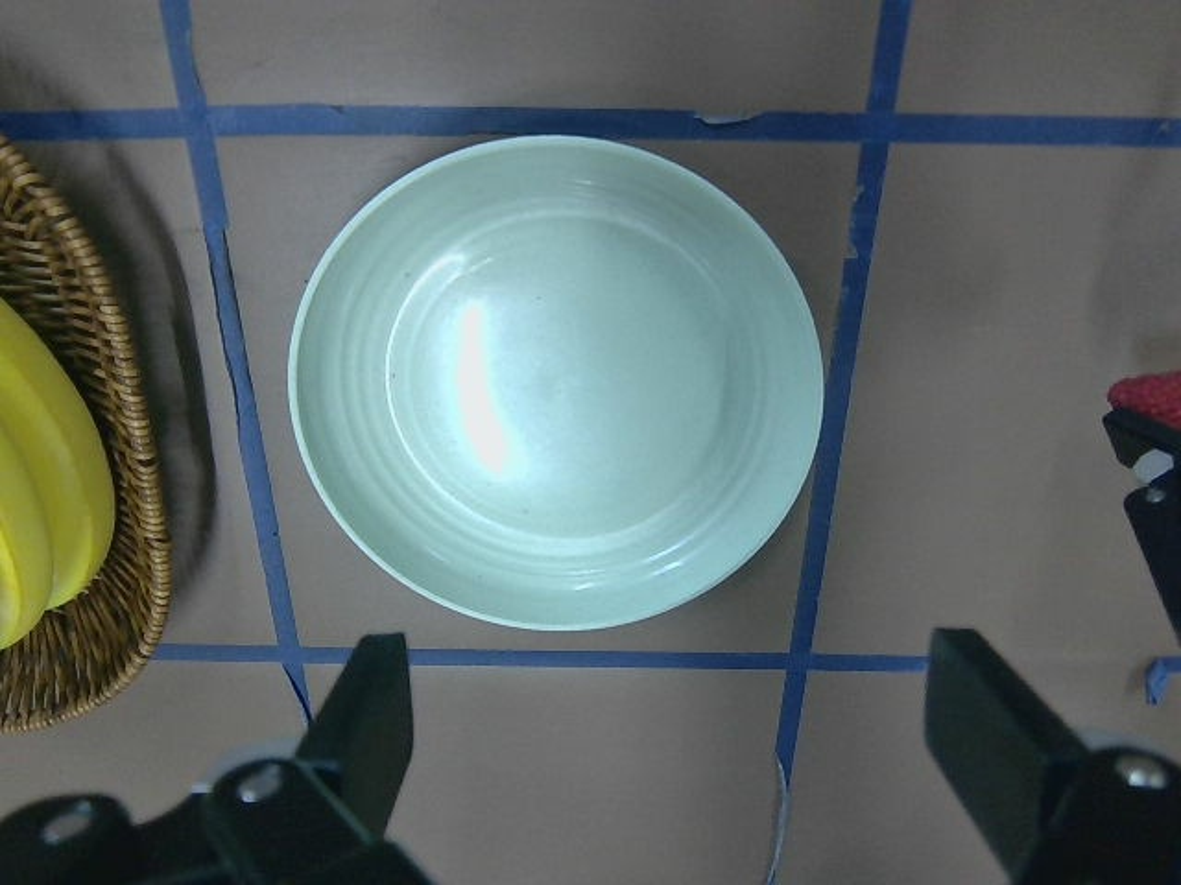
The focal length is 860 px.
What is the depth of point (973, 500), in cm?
36.1
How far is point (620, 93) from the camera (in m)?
0.293
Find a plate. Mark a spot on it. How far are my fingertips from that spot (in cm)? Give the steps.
Where the fingertips would meet: pixel (666, 650), depth ≈ 15.9 cm
Plate: pixel (556, 378), depth ≈ 33.2 cm
Forward = object depth − fingertip depth = 33.2 − 15.9 = 17.3 cm
Right of the fingertips ≈ -3.0 cm
Down from the fingertips ≈ -6.3 cm
Straight-line distance = √(forward² + right² + down²) = √(17.3² + (-3.0)² + (-6.3)²) = 18.7 cm
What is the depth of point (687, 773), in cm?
43.1
